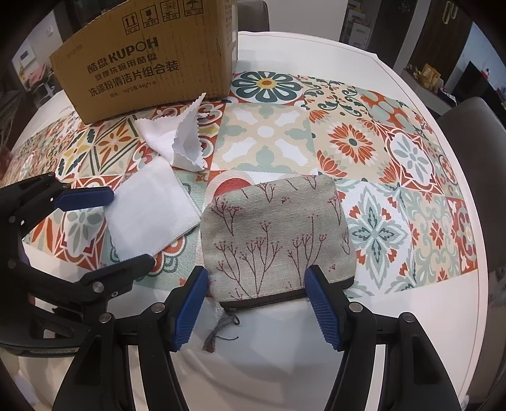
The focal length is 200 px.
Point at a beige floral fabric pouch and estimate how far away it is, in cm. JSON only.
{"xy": [262, 233], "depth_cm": 11.8}
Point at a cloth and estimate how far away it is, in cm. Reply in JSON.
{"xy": [151, 210], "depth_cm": 13.7}
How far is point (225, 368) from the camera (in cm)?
10.1
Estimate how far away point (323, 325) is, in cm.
8.1
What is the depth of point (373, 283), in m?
0.123
